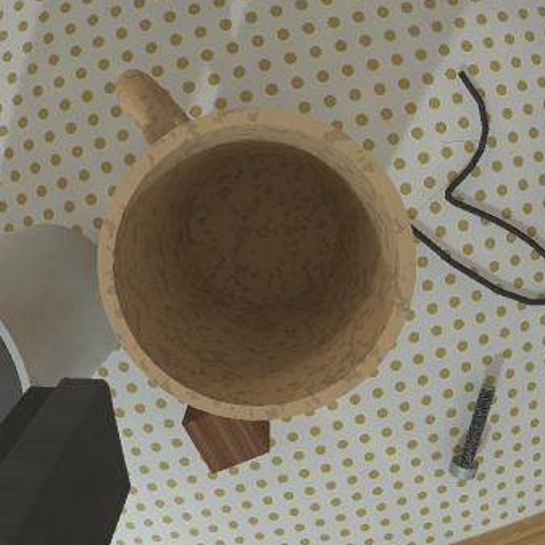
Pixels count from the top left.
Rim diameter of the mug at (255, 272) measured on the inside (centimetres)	7.8
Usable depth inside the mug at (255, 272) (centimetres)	9.4
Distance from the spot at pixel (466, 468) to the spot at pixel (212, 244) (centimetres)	17.0
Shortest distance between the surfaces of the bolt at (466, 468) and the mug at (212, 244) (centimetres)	9.3
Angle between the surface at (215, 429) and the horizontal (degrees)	0
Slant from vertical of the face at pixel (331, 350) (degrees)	3
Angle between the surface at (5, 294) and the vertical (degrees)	0
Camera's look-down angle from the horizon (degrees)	79
